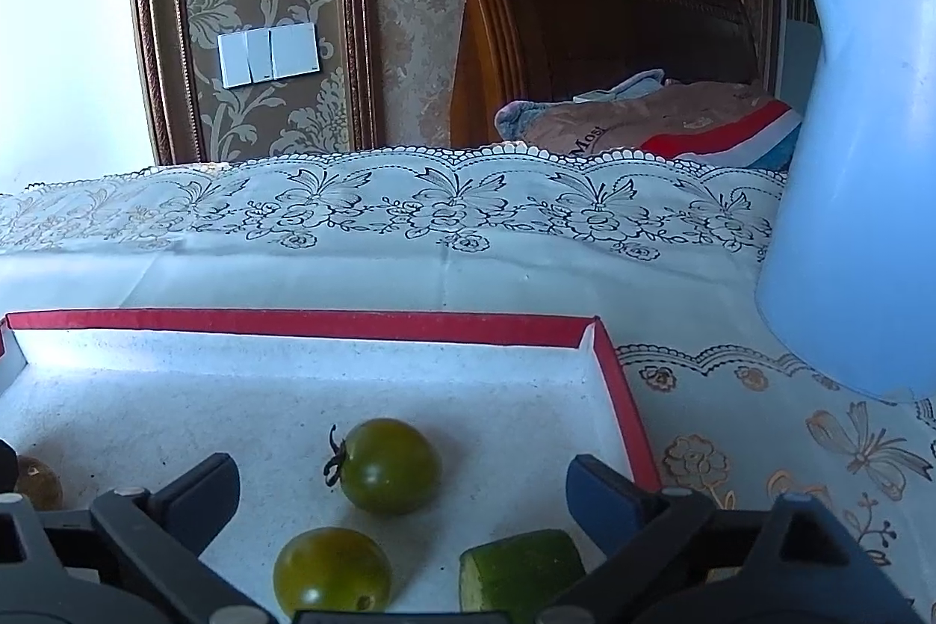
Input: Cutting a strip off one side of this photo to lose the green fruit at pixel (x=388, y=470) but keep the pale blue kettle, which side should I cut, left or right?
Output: Left
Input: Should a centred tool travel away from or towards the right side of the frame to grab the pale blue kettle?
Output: Towards
